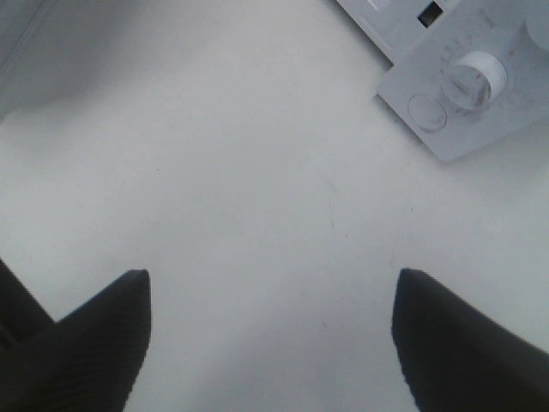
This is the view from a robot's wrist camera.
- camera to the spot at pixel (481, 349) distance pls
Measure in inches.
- approx. 3.1 inches
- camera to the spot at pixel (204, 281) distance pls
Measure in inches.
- approx. 12.9 inches
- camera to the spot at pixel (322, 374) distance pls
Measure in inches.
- approx. 12.9 inches
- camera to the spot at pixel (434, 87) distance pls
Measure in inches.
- approx. 13.2 inches
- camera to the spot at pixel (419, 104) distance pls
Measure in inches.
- approx. 14.1 inches
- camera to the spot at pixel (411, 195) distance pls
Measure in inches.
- approx. 15.3 inches
